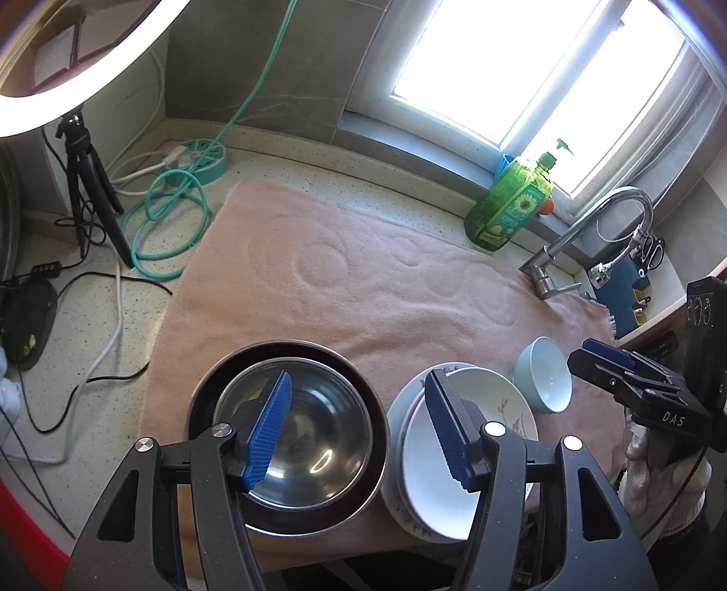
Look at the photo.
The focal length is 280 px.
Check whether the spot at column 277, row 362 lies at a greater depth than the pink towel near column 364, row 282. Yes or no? no
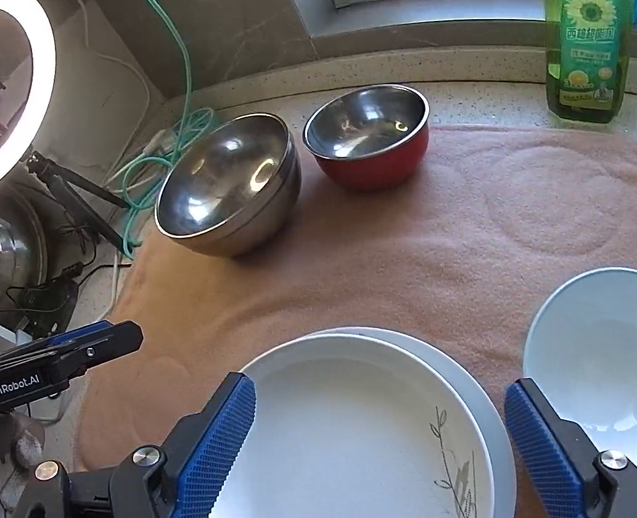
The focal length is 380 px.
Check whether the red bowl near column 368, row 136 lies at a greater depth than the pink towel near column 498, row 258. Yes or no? yes
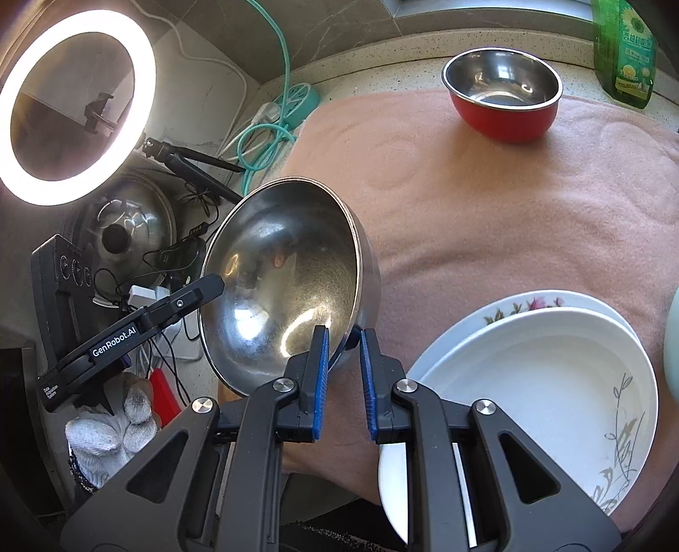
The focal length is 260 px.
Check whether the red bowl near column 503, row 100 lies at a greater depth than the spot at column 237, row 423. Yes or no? yes
